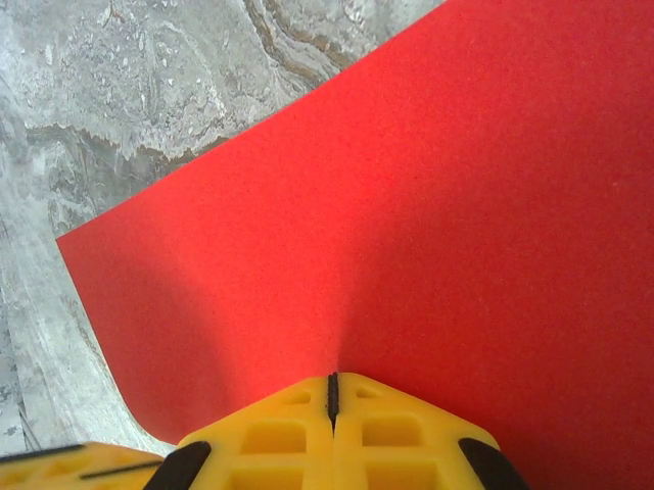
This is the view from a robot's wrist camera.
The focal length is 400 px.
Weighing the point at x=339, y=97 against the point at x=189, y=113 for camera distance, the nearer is the point at x=339, y=97.
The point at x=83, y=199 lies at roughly 21 cm from the camera.
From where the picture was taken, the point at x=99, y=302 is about 19 cm away.
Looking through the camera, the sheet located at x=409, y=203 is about 7 cm away.
